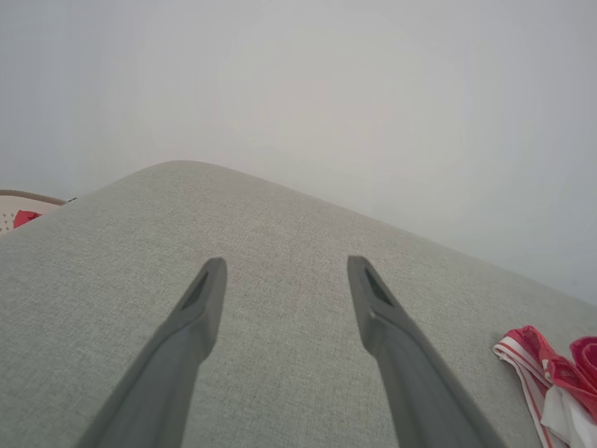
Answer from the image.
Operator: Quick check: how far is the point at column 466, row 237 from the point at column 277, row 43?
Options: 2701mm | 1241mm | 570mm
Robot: 570mm
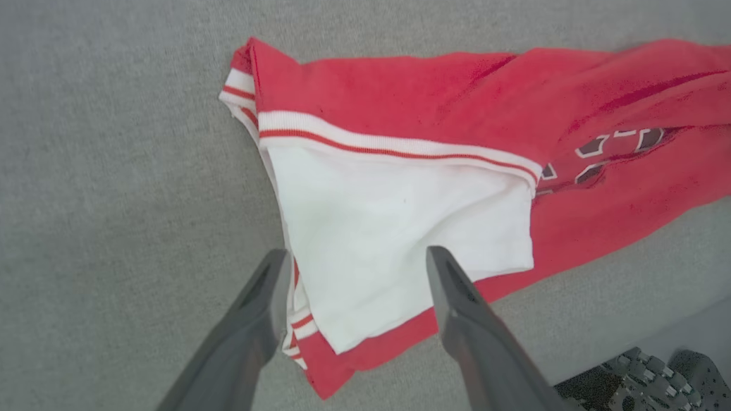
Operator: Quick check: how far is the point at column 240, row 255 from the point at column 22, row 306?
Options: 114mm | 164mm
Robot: 114mm
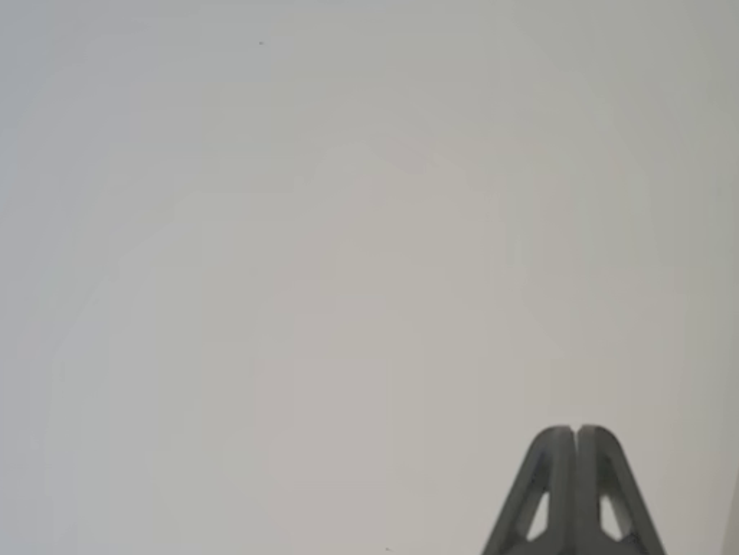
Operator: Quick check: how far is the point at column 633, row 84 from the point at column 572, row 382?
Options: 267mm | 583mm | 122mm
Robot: 267mm
